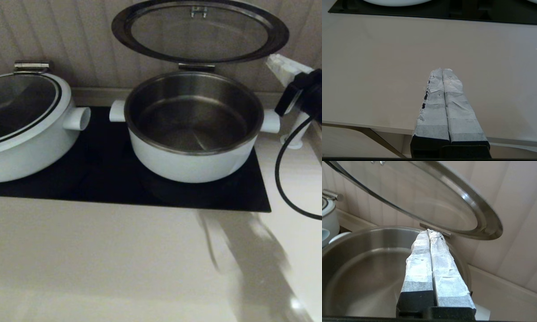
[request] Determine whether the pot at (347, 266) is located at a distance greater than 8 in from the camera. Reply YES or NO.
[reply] YES
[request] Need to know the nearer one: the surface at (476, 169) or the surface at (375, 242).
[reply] the surface at (476, 169)
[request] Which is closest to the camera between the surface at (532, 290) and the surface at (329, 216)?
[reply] the surface at (532, 290)
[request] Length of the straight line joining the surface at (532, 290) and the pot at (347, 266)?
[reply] 19 in
